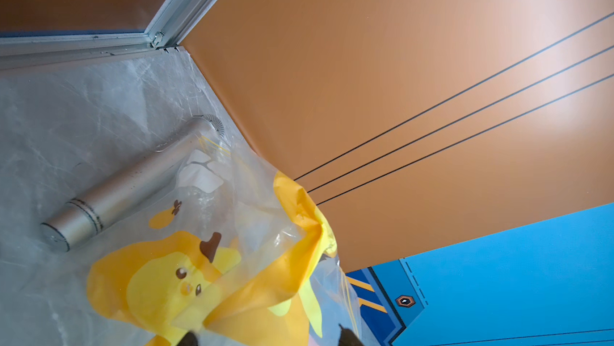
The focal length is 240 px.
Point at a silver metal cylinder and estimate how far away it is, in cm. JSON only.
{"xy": [96, 209], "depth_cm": 18.6}
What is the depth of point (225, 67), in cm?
44.1
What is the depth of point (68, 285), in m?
0.179
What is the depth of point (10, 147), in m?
0.180
